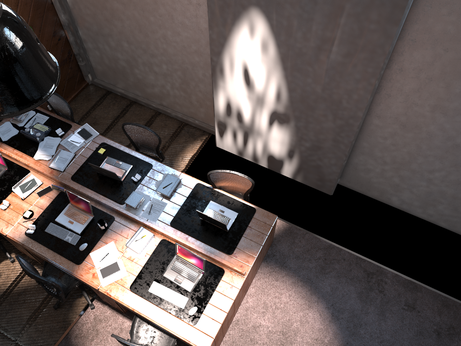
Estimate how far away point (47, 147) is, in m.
5.425
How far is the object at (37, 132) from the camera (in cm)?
550.2
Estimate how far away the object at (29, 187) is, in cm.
506.4
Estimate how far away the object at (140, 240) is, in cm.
462.3
